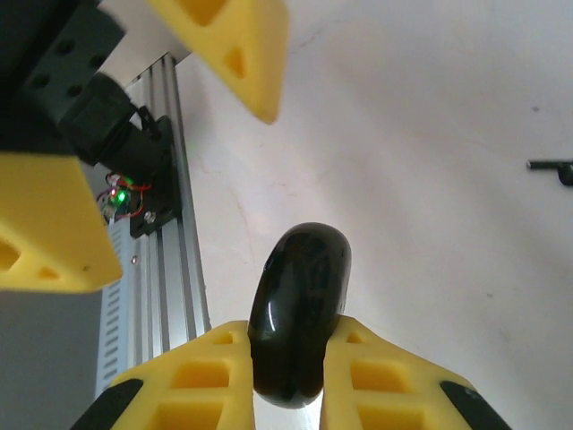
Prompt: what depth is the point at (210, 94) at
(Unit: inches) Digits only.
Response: 19.1

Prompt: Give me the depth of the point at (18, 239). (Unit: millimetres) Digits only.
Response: 96

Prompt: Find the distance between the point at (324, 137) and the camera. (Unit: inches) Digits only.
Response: 13.1

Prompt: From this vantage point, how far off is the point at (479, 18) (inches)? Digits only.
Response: 12.3

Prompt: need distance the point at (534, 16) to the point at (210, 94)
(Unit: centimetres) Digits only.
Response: 36.6

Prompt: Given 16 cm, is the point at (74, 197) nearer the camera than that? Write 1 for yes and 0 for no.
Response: 1

